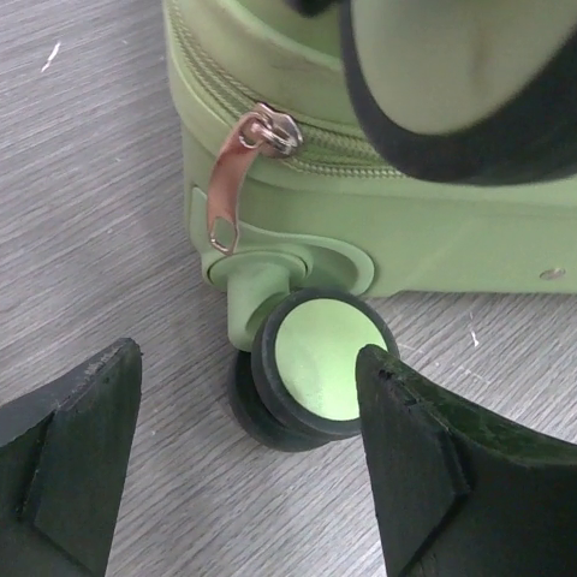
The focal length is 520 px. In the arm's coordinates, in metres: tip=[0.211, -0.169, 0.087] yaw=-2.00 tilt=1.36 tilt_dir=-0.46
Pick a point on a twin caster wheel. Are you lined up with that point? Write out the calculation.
Twin caster wheel: at (292, 402)
Where the gripper would land if it went straight down: (246, 354)
Gap right in the picture ≈ 0.019 m
Gap up in the picture ≈ -0.006 m
Picture right, in the arm's axes = (cos(yaw), sin(yaw)) = (cos(-2.00), sin(-2.00)) = (-0.416, -0.909)
Picture up, in the arm's axes = (-sin(yaw), cos(yaw)) = (0.909, -0.416)
Move = gap right × picture right + gap up × picture up = 0.019 × (-0.416, -0.909) + (-0.006) × (0.909, -0.416) = (-0.013, -0.015) m
Target = tip + move = (0.211, -0.169) + (-0.013, -0.015) = (0.198, -0.184) m
Length of the move = √((-0.013)² + (-0.015)²) = 0.01985 m
Lined up (within 0.02 m)? 0.01985 < 0.02, so yes
